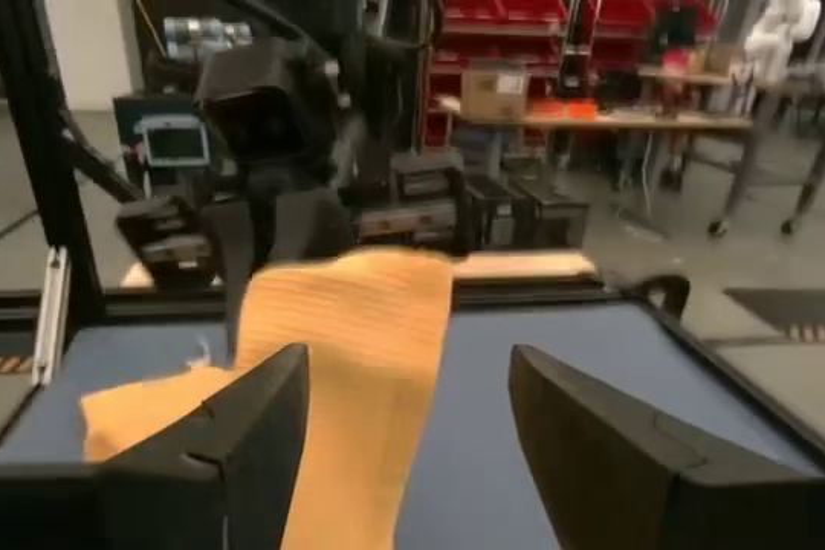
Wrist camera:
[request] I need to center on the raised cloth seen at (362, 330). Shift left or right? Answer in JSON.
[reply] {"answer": "left"}
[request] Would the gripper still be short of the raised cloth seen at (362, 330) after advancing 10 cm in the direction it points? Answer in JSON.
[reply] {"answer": false}
